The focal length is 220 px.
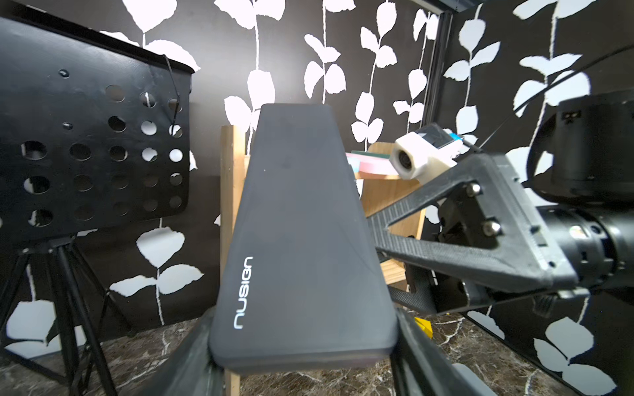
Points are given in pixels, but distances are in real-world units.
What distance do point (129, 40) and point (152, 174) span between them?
276 millimetres

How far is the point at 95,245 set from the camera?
497 mm

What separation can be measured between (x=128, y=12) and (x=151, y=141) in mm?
271

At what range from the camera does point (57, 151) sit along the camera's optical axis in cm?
30.0

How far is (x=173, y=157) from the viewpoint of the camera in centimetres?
41.8

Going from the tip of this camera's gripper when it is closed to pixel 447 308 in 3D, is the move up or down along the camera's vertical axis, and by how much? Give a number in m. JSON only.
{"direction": "down", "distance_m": 0.035}

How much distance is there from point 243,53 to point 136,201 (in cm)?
39.8

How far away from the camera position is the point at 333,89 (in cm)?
68.4

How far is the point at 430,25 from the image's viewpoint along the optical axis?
0.812 metres

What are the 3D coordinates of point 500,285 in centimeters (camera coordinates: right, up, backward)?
(8.9, -4.1, -10.4)

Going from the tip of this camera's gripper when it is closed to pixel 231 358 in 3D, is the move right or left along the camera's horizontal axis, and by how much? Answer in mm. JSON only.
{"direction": "left", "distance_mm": 24}

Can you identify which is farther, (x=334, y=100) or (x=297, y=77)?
(x=334, y=100)

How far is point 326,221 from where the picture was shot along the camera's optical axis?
10.5 cm

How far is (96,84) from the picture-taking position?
1.048 feet

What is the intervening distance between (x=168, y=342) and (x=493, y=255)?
0.677m

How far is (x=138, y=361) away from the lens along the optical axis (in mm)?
481

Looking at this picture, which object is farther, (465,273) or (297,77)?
(297,77)

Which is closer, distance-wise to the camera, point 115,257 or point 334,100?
point 115,257

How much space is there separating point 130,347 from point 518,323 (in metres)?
1.042

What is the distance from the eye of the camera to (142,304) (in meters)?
0.566

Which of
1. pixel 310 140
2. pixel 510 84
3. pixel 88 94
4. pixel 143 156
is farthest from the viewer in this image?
pixel 510 84

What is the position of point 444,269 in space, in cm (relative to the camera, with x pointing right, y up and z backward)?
(6.7, -3.6, -11.1)

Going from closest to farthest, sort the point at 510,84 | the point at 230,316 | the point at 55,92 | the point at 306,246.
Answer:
the point at 230,316
the point at 306,246
the point at 55,92
the point at 510,84

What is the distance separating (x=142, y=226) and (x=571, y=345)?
3.648 feet

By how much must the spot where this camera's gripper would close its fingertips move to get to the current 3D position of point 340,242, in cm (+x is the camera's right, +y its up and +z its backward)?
(1.3, 3.0, -0.1)

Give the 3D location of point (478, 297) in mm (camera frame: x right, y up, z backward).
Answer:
(113, -67, -150)

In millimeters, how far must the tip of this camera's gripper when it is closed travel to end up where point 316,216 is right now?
42
